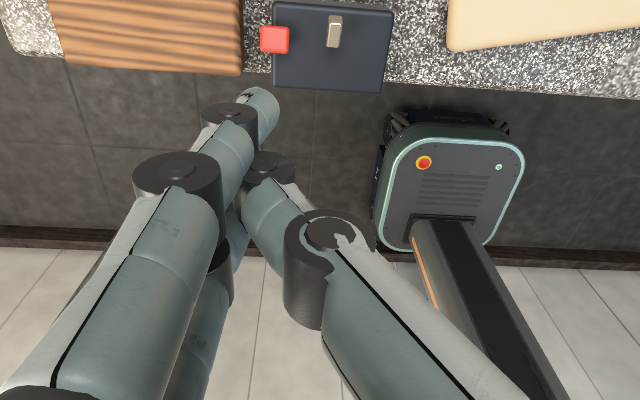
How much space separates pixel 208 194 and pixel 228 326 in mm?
1306

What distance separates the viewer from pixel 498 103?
49.53 inches

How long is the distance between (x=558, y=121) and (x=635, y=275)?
912 millimetres

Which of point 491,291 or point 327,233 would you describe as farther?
point 491,291

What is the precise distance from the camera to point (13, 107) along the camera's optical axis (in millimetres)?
1223

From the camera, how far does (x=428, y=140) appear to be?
1.058 m

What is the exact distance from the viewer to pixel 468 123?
1.155m

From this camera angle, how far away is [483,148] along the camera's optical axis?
1077 millimetres

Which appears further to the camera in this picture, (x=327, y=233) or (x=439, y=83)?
(x=439, y=83)

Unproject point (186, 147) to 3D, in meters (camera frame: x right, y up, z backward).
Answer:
(-0.489, 0.192, -1.327)

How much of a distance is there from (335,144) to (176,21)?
970 mm

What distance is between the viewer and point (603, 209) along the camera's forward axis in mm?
1548

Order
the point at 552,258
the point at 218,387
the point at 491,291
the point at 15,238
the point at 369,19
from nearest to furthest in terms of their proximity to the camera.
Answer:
the point at 369,19, the point at 491,291, the point at 218,387, the point at 15,238, the point at 552,258

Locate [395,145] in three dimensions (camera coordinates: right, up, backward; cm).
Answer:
(23.5, 17.0, -112.8)

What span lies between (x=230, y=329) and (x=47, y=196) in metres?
0.918

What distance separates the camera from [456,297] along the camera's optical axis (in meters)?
0.945

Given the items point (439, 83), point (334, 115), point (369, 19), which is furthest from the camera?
point (334, 115)

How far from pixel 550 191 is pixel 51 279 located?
1.993 m

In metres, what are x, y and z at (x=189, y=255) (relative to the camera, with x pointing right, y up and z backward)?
(-0.022, -0.009, -0.061)

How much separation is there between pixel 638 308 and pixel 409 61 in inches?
66.76

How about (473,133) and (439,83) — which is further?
(473,133)

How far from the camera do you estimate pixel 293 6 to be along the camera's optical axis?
1.213 feet

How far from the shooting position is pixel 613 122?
131.1 centimetres
